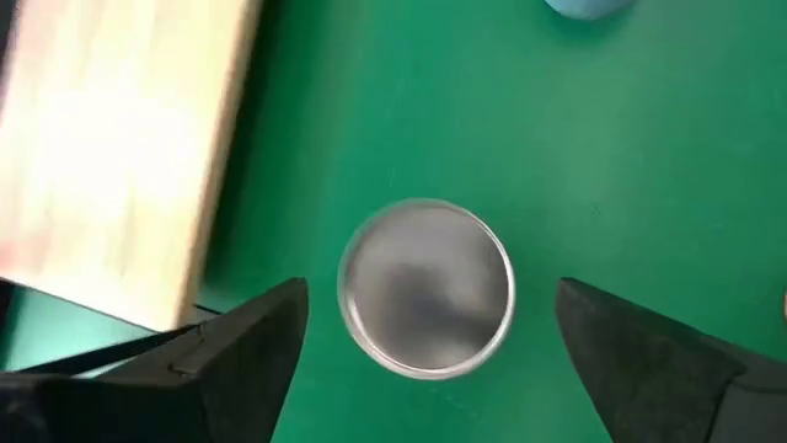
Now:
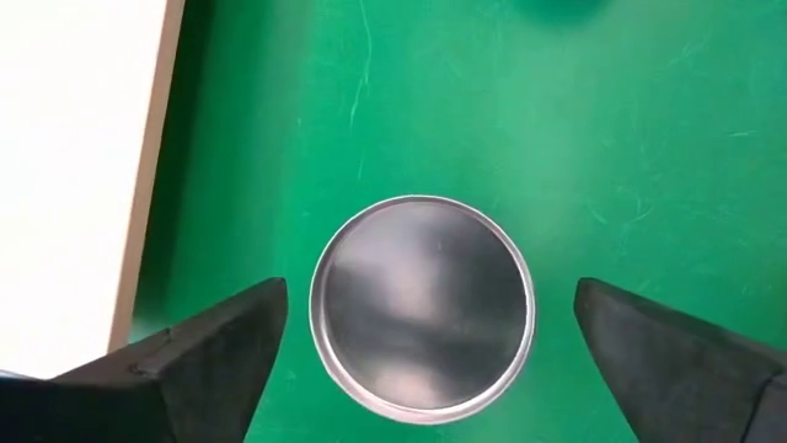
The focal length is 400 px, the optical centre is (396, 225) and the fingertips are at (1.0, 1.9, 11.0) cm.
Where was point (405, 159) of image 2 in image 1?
[432, 166]
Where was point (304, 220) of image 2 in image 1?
[341, 217]
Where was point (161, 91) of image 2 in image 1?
[228, 118]
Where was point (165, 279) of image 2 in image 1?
[223, 264]
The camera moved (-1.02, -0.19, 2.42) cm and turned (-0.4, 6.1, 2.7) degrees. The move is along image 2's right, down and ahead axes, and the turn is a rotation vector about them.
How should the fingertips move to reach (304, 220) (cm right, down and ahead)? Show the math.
Match in image 1: (341, 217)
Lens distortion: small
With the camera's turn undone = (341, 217) rotated by (0.4, -6.1, -2.7) degrees = (296, 218)
Disparity in x = 296 − 304 = -8 px, too small to triangulate
Depth ≈ 23.2 cm
Right of the camera = (x − centre x) × depth / focal length = (304 − 396) × 23.2 / 400 = -5.3 cm
Down from the camera = (y − centre y) × depth / focal length = (220 − 225) × 23.2 / 400 = -0.3 cm
Offset = (right, down, depth) − fingertips = (-5.3, -0.3, 23.2) − (1.0, 1.9, 11.0) = (-6.3, -2.2, 12.2) cm
Between the fingers? no
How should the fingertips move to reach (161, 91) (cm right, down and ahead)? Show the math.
Match in image 1: (228, 118)
Lens distortion: too large to triangulate
Depth ≈ 20.6 cm
Right of the camera ≈ -12.3 cm
Down from the camera ≈ -7.0 cm
Offset = (right, down, depth) − fingertips = (-12.3, -7.0, 20.6) − (1.0, 1.9, 11.0) = (-13.3, -8.9, 9.6) cm
Between the fingers? no
